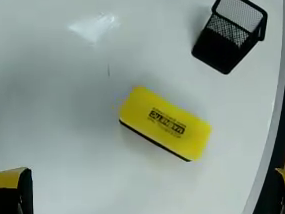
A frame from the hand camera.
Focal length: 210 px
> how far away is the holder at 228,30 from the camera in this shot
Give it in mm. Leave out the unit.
243
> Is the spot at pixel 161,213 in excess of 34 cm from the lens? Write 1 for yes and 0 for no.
0
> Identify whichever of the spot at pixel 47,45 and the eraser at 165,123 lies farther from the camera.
spot at pixel 47,45
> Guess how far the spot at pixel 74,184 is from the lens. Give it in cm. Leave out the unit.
23.2
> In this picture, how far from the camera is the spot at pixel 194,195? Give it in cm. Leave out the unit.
24.4
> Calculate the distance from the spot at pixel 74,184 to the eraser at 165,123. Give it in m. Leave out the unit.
0.131
